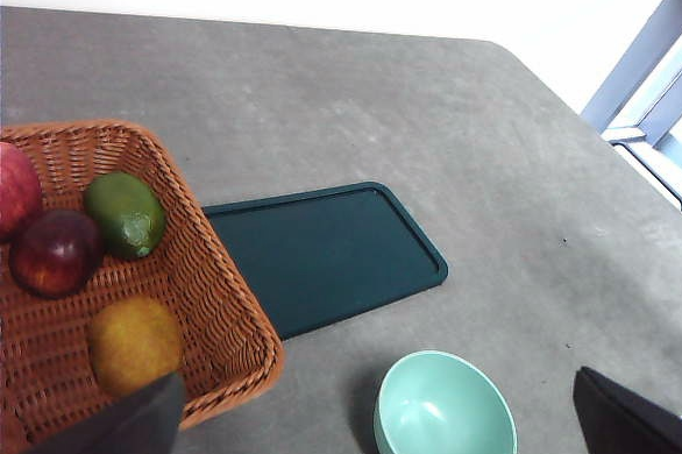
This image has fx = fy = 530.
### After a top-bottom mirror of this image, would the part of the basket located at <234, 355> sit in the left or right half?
left

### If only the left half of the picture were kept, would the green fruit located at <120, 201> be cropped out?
no

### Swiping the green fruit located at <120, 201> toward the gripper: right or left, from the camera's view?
right

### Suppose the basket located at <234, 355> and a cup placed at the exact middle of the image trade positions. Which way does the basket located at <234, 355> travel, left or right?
right

